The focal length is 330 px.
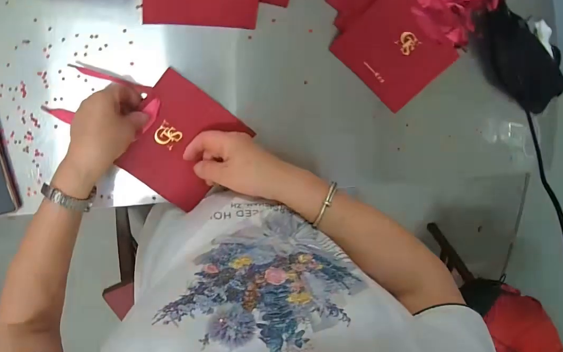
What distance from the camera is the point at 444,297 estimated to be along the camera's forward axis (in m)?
0.29

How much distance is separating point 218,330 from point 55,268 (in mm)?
178

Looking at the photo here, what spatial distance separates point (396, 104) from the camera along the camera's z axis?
18.14 inches

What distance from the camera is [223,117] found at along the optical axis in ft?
1.32

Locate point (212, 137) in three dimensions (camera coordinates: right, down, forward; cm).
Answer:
(-7.9, -4.5, 37.0)

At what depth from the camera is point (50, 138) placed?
34.9cm

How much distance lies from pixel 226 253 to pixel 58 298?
185 millimetres

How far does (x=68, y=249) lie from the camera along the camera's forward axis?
269 mm

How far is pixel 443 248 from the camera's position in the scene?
57.38 inches

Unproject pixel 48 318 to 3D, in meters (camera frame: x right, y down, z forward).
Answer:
(-0.220, 0.137, 0.230)

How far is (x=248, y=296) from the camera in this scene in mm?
251

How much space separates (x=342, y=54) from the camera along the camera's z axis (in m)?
0.42

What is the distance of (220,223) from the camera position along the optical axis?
34.6 cm

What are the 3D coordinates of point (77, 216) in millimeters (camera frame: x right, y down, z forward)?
(-204, 39, 278)

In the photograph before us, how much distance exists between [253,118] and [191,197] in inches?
24.27
